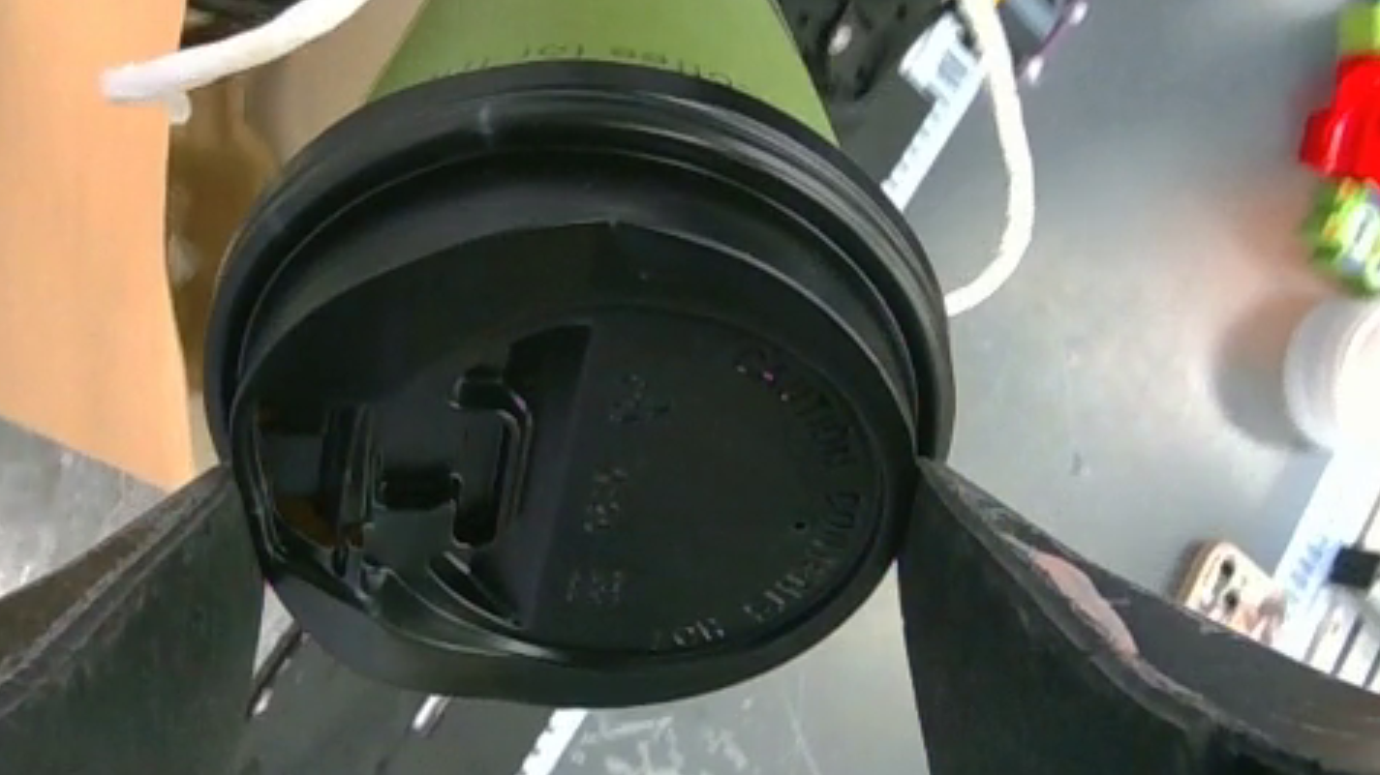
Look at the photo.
camera to the lid at pixel [579, 367] distance pls
About 13.2cm from the camera.
Is the lid at pixel [579, 367] more than 10cm in width? (Y/N)
N
